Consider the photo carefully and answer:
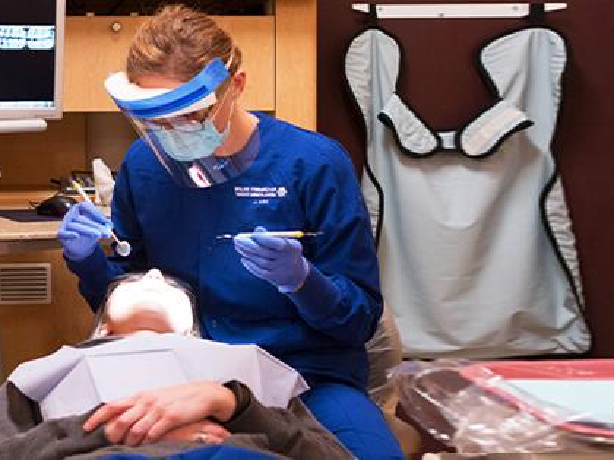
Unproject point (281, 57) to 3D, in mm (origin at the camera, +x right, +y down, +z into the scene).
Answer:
(-60, -400, 3716)

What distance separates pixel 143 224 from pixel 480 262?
5.79ft

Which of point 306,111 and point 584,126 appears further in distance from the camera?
point 584,126

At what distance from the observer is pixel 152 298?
2279 mm

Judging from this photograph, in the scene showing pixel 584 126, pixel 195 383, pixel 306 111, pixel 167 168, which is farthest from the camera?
pixel 584 126

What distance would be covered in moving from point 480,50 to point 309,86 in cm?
69

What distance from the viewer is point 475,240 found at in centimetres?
426

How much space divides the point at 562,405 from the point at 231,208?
41.7 inches

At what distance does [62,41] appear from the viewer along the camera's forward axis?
11.1 feet

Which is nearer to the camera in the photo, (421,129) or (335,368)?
(335,368)

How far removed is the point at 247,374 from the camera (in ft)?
7.10

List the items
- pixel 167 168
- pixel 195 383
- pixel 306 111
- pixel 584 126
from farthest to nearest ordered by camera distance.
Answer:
1. pixel 584 126
2. pixel 306 111
3. pixel 167 168
4. pixel 195 383

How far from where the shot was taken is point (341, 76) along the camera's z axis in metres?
4.24

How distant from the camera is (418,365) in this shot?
1.93 metres

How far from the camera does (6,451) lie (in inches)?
76.7

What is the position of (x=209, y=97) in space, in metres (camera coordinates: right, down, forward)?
(-0.14, -0.19, 2.33)

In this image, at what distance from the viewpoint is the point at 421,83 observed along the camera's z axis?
170 inches

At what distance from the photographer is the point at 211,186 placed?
2591 mm

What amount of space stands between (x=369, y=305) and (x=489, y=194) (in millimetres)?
1740

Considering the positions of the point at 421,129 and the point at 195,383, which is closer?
the point at 195,383

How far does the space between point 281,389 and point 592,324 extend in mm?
2427

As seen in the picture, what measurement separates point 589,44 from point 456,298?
79 centimetres

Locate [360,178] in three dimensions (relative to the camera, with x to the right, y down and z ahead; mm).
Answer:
(142, -137, 4290)
